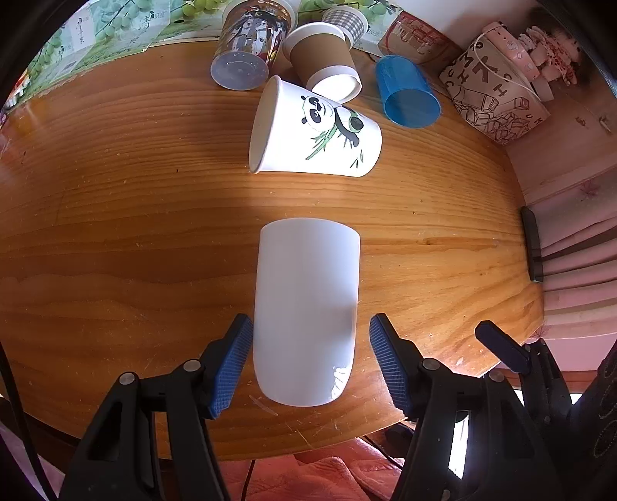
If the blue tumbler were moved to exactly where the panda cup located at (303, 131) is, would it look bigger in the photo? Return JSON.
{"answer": "yes"}
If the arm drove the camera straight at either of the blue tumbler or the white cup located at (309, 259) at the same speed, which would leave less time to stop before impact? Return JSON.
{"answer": "the white cup"}
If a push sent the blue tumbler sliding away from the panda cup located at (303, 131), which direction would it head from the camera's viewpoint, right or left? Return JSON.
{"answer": "right"}
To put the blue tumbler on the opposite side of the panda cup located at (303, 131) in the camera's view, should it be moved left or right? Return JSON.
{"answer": "left"}
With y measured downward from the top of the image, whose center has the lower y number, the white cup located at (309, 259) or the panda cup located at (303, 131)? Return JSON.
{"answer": "the panda cup"}
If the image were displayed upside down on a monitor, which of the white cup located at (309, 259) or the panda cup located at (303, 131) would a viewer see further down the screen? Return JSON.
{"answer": "the panda cup"}
